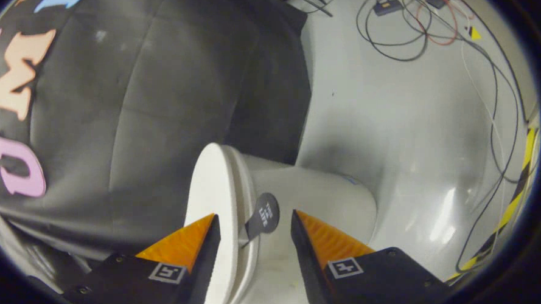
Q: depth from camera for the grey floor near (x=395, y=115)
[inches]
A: 17 inches
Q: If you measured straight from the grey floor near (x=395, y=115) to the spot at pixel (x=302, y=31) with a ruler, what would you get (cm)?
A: 72 centimetres
